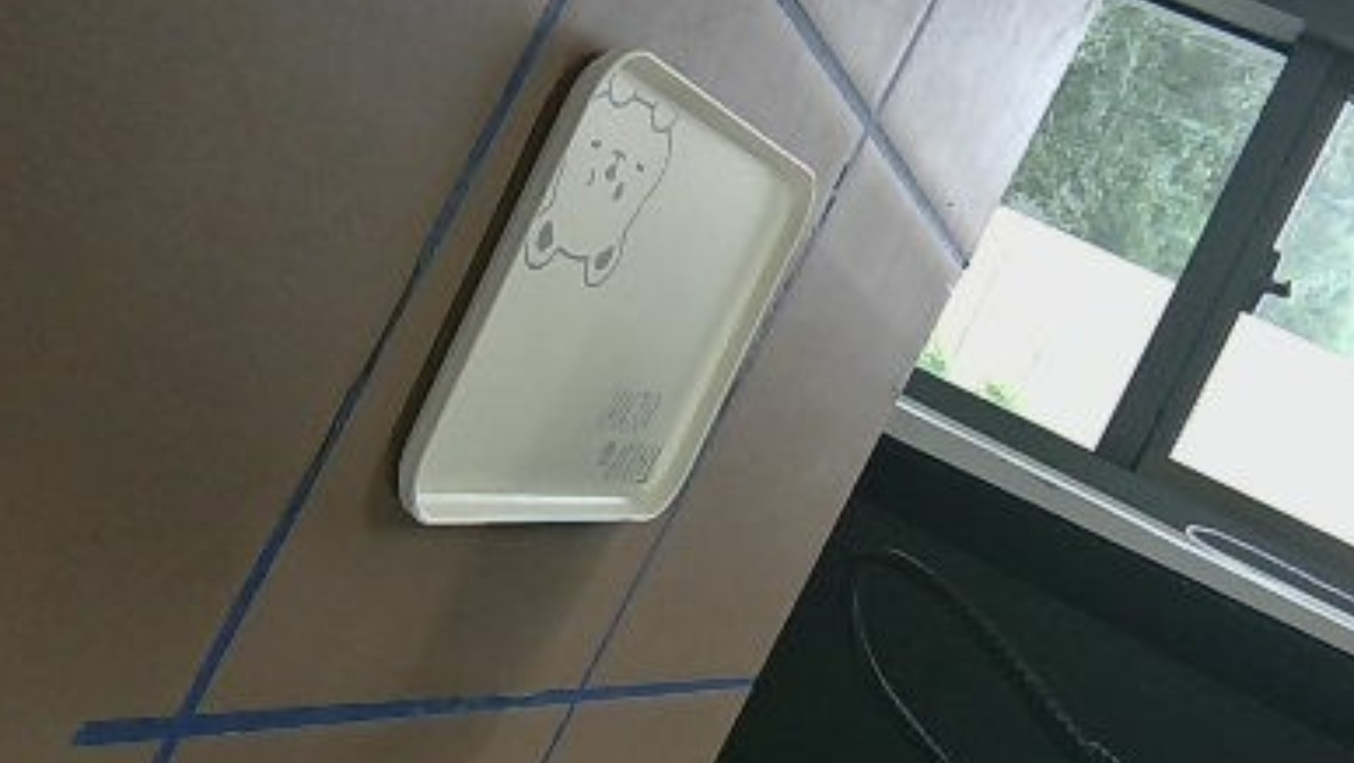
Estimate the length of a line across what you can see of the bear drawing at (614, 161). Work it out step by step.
Physical span ≈ 8.1 cm
Edges: (569, 258), (646, 94)
Span in pixels = √((646 − 569)² + (258 − 94)²) = 181 px
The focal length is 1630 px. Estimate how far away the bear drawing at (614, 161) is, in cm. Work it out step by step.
Distance = focal length × physical span / span in pixels = 1630 × 8.1 / 181 = 72.9 cm
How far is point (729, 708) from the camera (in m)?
1.332
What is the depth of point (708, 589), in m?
1.138
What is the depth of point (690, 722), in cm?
124.9
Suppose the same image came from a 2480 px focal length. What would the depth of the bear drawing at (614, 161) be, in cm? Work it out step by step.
Distance = focal length × physical span / span in pixels = 2480 × 8.1 / 181 = 111.0 cm
